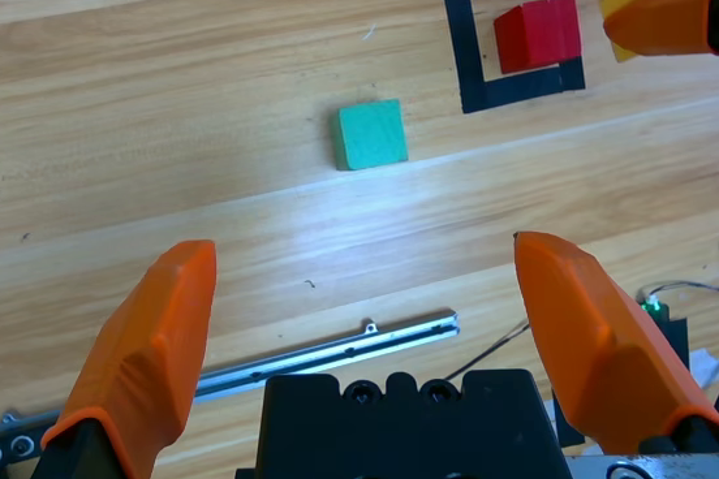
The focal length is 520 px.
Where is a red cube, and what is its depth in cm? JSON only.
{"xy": [537, 34], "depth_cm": 33.7}
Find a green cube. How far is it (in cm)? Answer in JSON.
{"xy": [369, 134], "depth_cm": 32.5}
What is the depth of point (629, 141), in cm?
40.1
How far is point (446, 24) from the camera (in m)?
0.37
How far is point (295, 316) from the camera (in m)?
0.37
